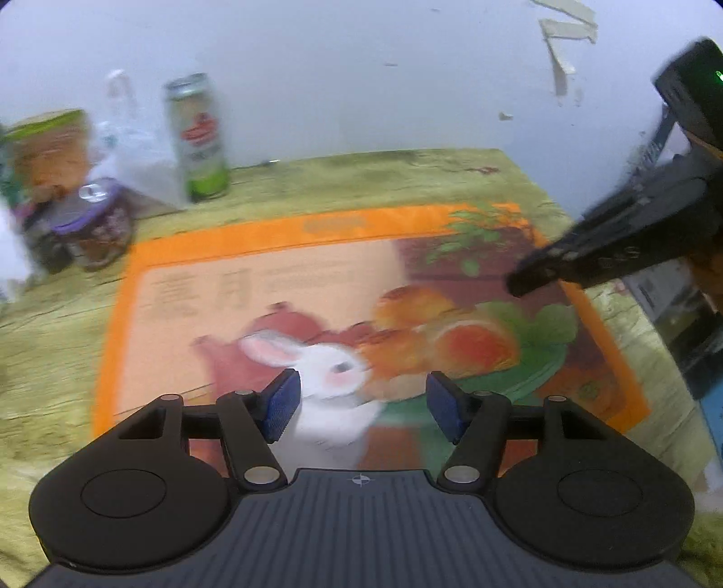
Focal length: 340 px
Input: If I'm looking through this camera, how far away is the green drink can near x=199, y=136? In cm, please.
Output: roughly 34.7 centimeters
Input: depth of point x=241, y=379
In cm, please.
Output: roughly 19.8 centimeters
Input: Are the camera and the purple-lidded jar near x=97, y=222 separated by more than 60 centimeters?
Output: no
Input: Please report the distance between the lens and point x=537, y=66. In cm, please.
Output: roughly 41.4 centimeters
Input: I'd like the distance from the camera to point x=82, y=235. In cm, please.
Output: roughly 28.5 centimeters
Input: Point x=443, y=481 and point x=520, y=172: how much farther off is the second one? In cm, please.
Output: roughly 43.2 centimeters
